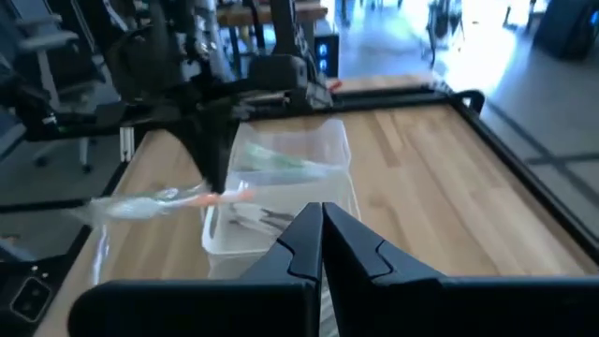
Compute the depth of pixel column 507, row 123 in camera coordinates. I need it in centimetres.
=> 213.5
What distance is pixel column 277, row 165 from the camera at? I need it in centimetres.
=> 52.7
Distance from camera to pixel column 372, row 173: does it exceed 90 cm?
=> No.
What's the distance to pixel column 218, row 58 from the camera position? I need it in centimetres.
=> 25.5
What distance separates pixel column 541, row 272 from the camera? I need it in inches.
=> 15.4
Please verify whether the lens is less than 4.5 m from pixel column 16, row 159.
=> Yes.
